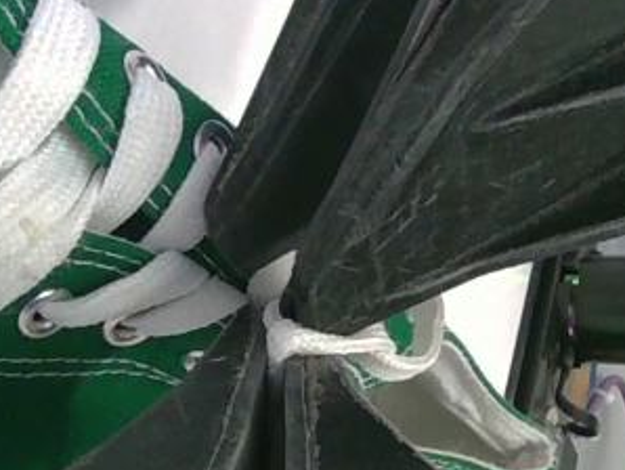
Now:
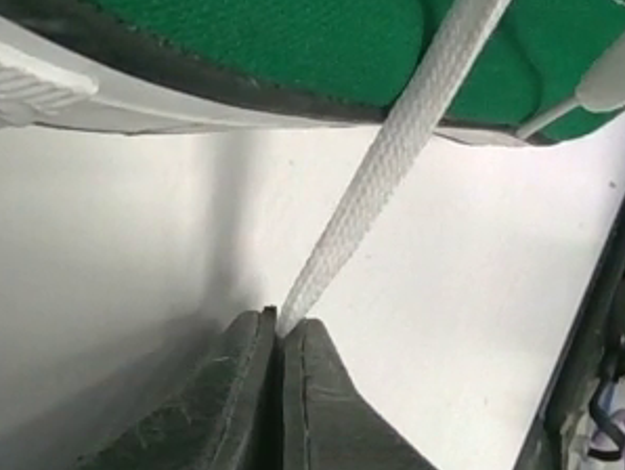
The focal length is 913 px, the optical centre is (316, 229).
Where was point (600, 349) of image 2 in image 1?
[554, 345]
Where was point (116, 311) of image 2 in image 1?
out of view
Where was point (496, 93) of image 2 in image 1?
hidden
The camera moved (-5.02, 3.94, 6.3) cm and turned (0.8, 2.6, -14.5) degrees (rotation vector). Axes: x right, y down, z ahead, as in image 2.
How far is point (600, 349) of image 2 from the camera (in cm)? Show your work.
Match in image 1: (554, 345)
Lens distortion: small
With the camera's turn undone = (554, 345) rotated by (-0.8, -2.6, 14.5) degrees = (473, 407)
Parallax in x = 473 - 600 = -127 px
Pixels from centre = 473 - 316 = 157 px
Depth = (focal length * move right - pixels from centre * move ahead) / parallax = (913 * (-5.02) - 157 * 6.3) / (-127) = (-4583.26 - 989.1) / (-127) = -5572.36 / (-127) = 43.9 cm
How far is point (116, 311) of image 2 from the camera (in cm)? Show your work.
Match in image 1: out of view, so can't triangulate
Depth by eye: about 12.5 cm
